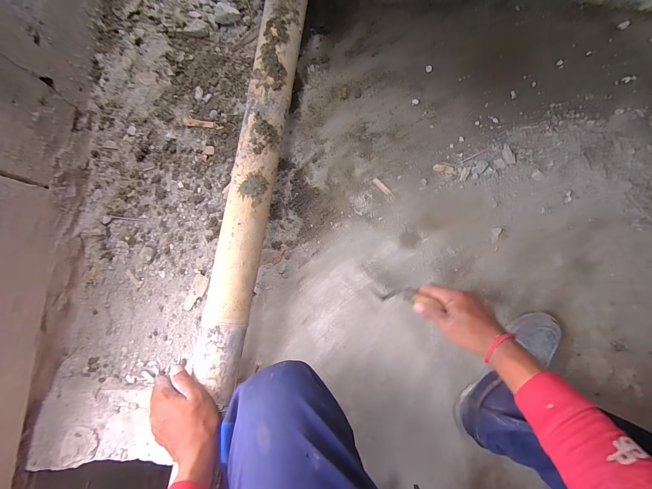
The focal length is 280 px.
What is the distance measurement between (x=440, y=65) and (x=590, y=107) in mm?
334

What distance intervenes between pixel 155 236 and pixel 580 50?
0.973 m

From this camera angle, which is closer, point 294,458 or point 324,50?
point 294,458

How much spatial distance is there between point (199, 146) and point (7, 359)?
1.502 ft

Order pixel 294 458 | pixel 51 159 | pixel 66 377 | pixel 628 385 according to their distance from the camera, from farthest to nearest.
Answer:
pixel 628 385, pixel 66 377, pixel 51 159, pixel 294 458

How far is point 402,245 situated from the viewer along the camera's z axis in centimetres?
57.9

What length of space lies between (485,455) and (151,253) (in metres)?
0.774

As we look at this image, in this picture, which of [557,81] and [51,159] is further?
[557,81]

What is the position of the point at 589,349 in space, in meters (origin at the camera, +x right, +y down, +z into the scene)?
(0.543, 0.216, 0.579)

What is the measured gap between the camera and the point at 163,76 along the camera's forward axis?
55.1 centimetres

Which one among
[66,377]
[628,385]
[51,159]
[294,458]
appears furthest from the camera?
[628,385]

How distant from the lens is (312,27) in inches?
22.98

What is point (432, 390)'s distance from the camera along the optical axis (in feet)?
1.875

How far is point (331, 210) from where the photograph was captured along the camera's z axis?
0.575m

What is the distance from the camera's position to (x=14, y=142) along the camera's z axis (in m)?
0.397

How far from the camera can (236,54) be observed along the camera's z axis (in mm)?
577

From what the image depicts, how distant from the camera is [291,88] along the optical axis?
0.491 m

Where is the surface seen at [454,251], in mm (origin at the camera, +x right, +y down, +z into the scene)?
(265, 15, 580)

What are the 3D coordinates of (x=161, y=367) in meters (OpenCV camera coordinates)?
(-0.318, 0.238, 0.545)

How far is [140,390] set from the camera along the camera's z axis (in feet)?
1.719

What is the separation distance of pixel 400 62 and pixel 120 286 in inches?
28.57

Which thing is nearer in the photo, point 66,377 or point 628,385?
point 66,377

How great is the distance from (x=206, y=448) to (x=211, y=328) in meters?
0.157
